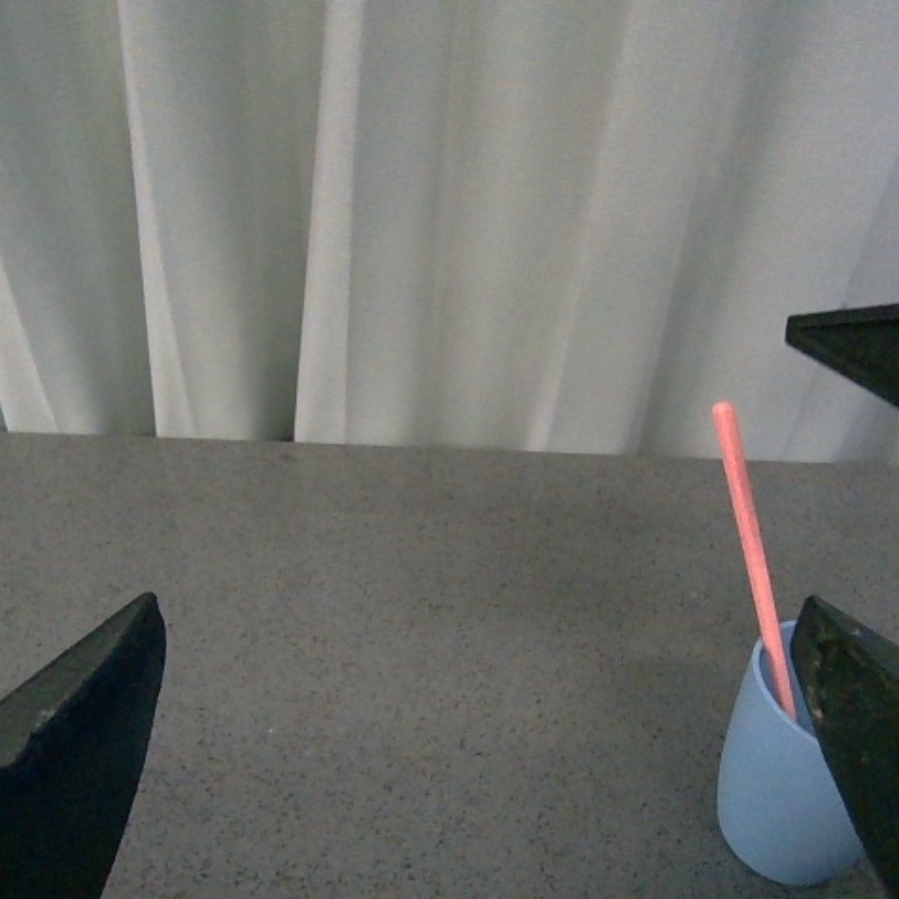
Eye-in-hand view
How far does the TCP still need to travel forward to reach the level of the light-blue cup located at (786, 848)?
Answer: Approximately 117 mm.
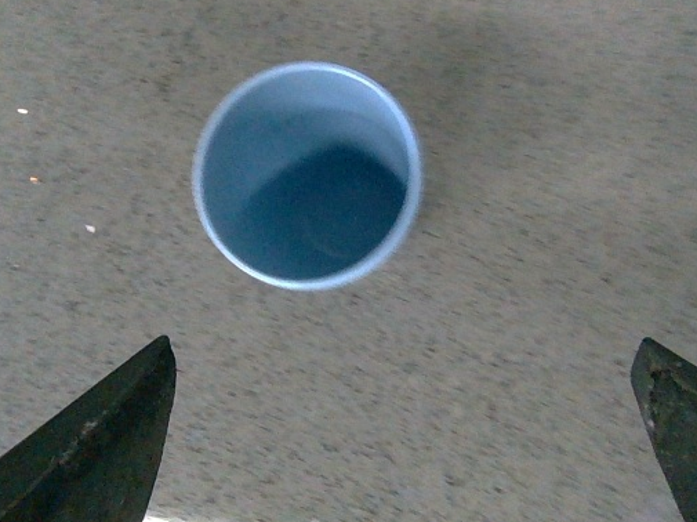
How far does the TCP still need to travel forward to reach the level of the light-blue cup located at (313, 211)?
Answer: Approximately 177 mm.
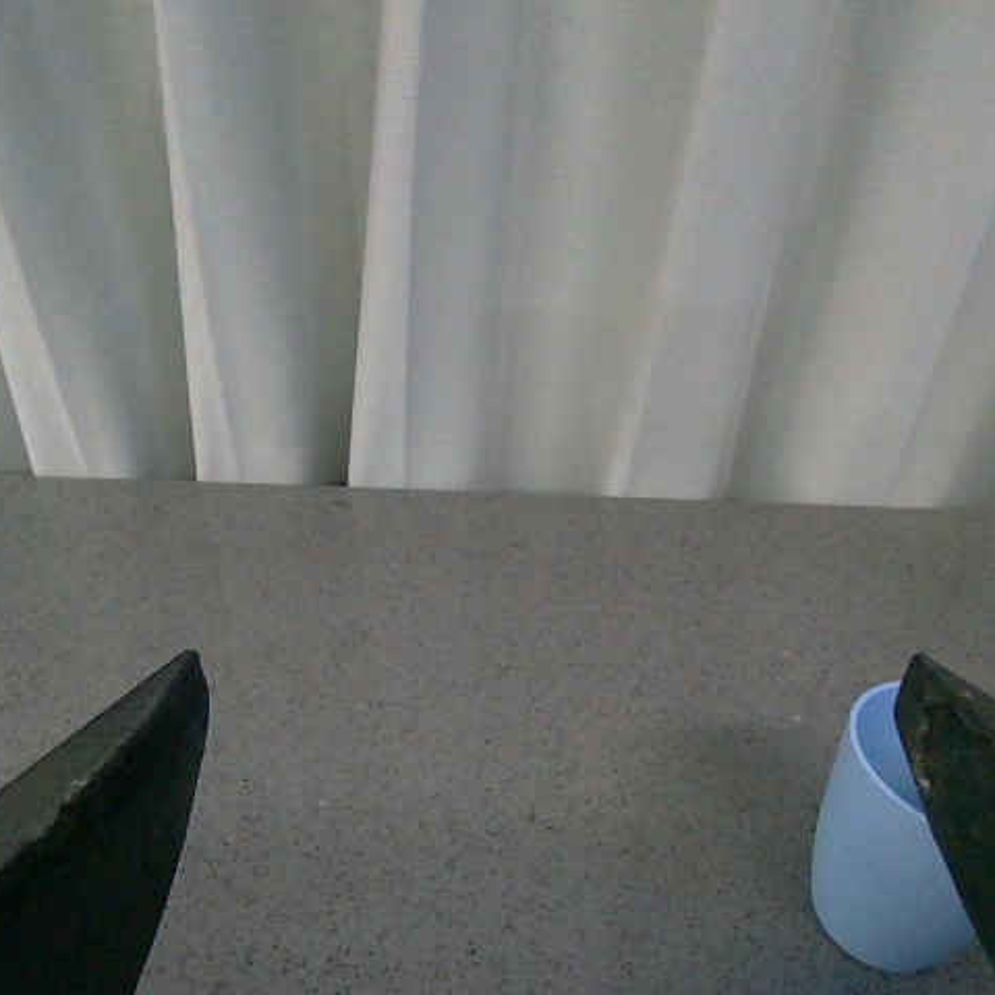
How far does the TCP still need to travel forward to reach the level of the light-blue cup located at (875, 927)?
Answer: Approximately 119 mm.
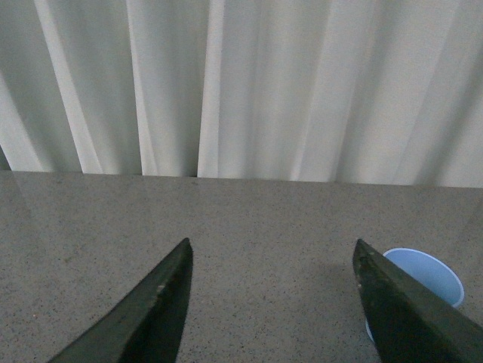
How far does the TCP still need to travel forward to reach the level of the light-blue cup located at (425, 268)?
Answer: Approximately 158 mm.
